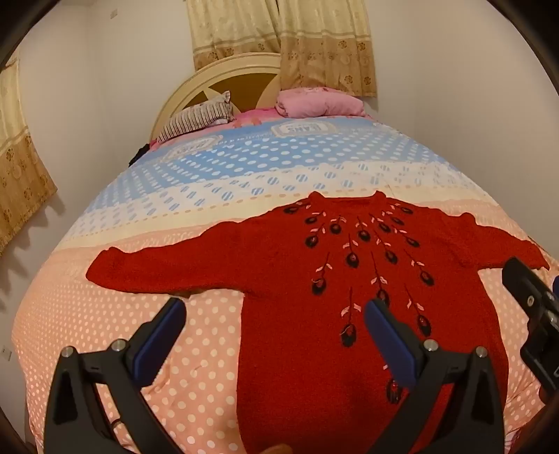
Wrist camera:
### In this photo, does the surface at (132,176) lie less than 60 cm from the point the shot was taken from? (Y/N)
N.

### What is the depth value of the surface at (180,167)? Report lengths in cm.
77.1 cm.

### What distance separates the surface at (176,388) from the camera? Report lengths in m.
0.190 m.

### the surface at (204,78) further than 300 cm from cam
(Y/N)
N.

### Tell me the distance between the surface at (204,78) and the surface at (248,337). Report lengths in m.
1.891 m.

